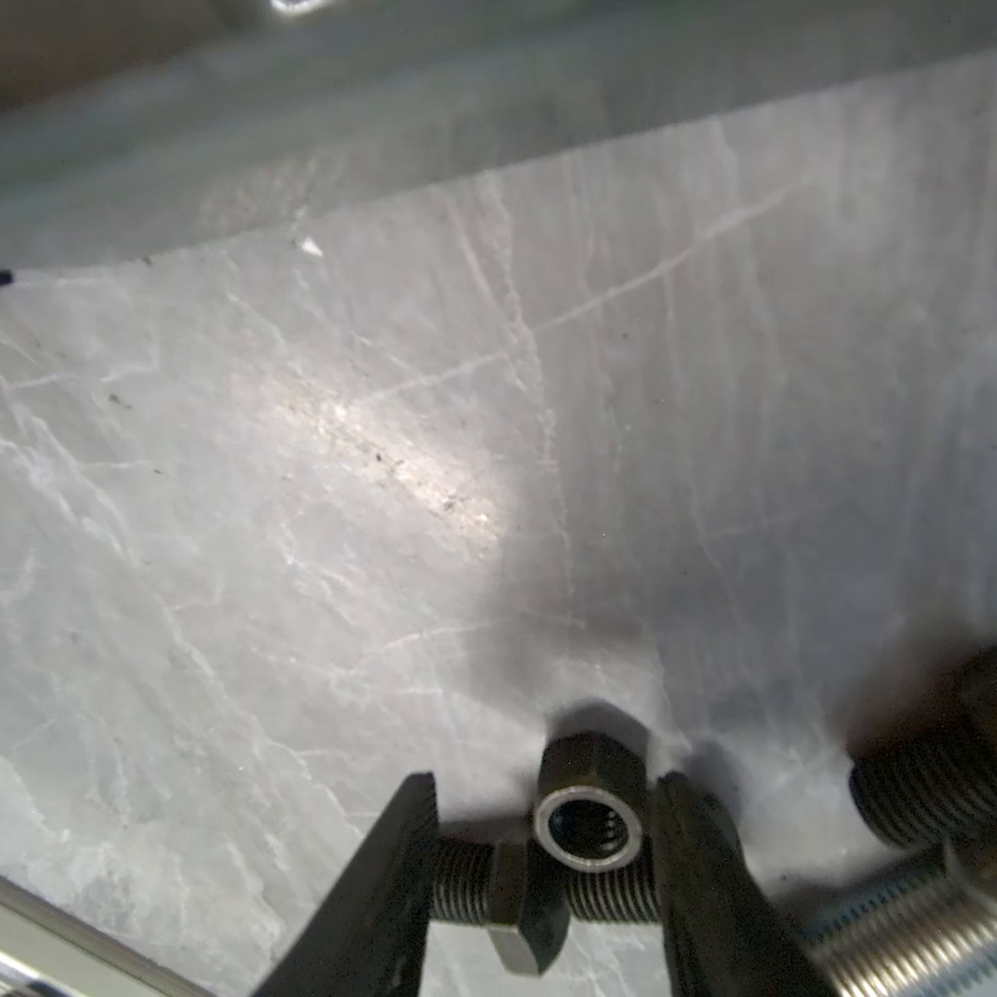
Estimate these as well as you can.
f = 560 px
Q1. If this image were displayed normally, would the silver screw at (912, 937) show up on the right or left half?
A) right
B) left
A1. A

Q2. To slide the silver screw at (912, 937) away from the black nut at (590, 825), which way should I push it, left or right, from the camera's view?
A) left
B) right
A2. B

